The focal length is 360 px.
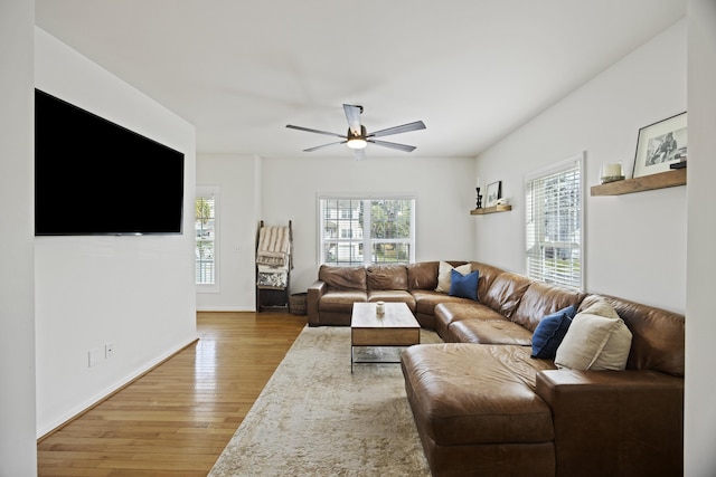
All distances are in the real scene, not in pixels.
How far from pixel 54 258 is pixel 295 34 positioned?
2205 millimetres

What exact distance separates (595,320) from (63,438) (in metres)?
3.48

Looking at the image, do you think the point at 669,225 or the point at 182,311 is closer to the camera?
the point at 669,225

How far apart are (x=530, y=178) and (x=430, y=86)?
1.83m

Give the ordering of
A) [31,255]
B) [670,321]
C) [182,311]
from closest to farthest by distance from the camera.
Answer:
[31,255]
[670,321]
[182,311]

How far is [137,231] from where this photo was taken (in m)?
3.27

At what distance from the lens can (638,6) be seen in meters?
2.07

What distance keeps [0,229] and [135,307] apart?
8.79ft

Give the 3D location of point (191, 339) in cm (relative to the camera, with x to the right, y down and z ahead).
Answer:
(-199, 120, 434)

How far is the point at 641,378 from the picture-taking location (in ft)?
6.43

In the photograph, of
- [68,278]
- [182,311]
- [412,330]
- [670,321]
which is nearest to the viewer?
[670,321]

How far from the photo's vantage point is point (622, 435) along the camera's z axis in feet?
6.13

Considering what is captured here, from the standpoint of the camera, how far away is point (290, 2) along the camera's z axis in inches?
80.4

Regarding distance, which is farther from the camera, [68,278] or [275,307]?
[275,307]

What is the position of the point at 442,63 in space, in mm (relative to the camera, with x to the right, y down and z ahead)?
(641, -1334, 2760)

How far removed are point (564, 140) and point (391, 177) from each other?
3.11 m

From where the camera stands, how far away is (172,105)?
3.69 m

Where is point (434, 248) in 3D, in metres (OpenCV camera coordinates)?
(1.33, 0.17, 6.29)

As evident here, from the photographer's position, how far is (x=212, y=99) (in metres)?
3.52

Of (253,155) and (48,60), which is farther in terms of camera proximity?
(253,155)

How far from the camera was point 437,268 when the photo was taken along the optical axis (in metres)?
5.86

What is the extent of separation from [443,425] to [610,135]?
99.3 inches

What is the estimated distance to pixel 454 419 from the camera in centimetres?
184
